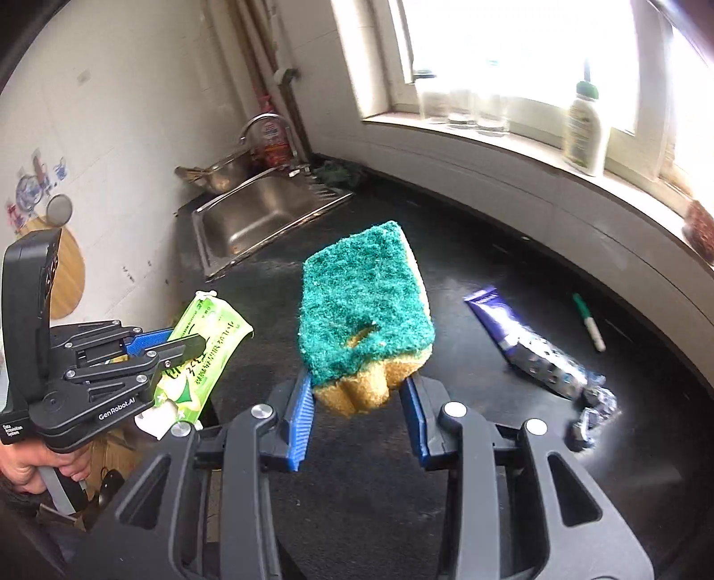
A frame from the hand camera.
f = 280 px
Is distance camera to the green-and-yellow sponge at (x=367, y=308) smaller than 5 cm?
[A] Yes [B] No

B

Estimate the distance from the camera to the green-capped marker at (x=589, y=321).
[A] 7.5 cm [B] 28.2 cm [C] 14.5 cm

B

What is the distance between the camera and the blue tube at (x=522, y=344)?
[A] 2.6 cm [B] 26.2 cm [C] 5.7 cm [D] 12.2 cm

B

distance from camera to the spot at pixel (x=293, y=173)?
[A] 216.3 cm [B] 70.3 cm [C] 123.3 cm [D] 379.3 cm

B

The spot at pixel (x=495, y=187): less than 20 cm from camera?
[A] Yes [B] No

B

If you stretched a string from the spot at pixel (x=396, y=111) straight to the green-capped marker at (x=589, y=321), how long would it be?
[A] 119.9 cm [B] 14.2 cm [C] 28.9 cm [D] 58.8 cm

D

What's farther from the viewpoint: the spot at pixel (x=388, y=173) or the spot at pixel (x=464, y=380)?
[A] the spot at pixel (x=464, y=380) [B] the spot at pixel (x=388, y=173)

B

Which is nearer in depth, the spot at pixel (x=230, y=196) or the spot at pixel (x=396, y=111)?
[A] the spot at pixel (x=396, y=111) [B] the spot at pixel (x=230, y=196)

A

